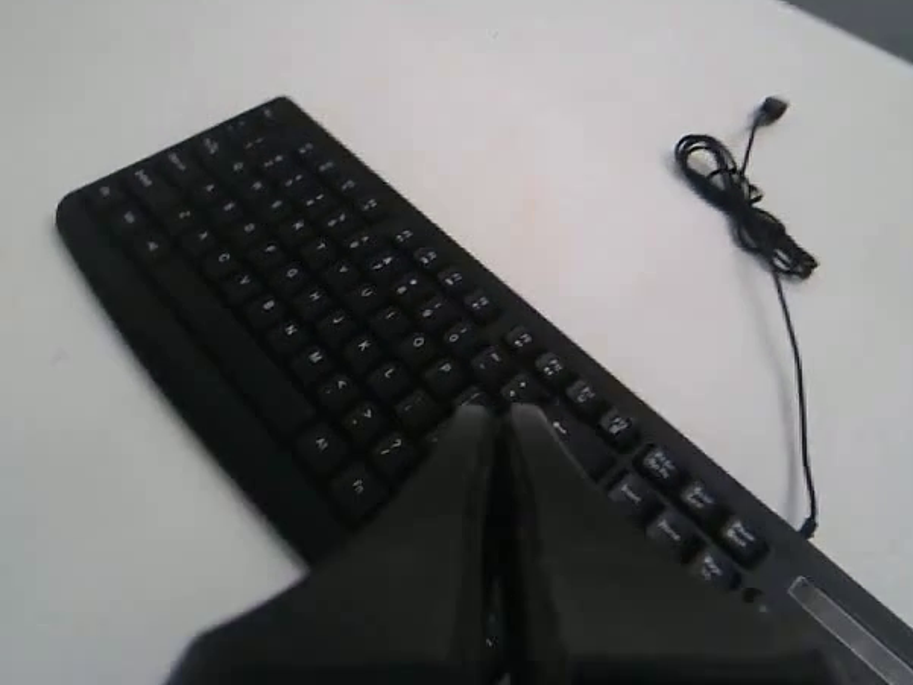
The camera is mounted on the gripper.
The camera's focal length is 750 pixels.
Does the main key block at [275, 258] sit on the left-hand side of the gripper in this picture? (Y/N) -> Y
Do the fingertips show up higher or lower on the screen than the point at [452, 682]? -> higher
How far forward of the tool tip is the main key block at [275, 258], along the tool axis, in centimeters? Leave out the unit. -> 24.4
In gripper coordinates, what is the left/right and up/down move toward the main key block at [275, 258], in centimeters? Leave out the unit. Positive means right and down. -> (-10.0, 3.8)
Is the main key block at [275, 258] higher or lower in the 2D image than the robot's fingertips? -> higher
